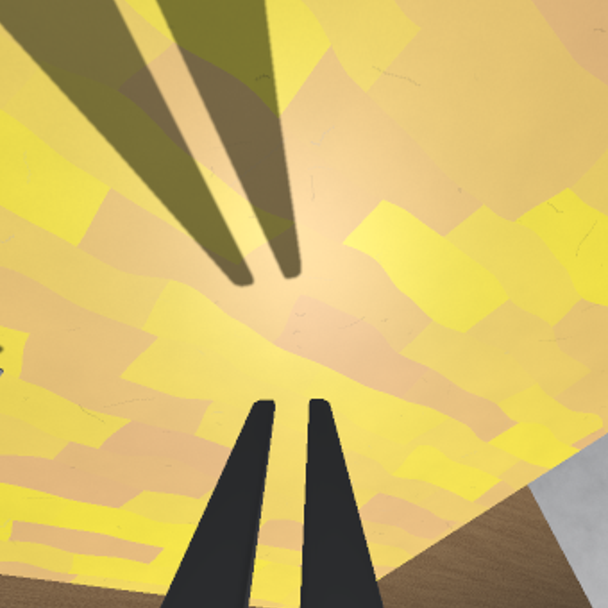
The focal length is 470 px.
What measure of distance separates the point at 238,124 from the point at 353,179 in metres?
0.035

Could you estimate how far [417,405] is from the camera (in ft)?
0.675

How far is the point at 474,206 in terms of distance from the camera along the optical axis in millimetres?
146

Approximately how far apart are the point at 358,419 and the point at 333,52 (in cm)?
14.6

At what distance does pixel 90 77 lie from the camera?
0.368ft

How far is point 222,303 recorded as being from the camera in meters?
0.158

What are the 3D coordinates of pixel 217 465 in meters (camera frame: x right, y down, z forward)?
(-0.038, 0.072, 0.214)

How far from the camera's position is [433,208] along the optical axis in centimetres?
14.4

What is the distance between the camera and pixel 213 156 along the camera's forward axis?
12.7 cm

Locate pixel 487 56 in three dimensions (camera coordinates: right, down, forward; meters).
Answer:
(0.048, -0.064, 0.118)

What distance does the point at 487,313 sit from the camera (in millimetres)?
176

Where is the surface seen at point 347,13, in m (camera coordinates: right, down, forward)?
(0.010, -0.068, 0.109)

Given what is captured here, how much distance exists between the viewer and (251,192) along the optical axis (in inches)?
5.29

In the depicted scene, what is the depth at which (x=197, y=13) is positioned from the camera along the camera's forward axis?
0.348 ft
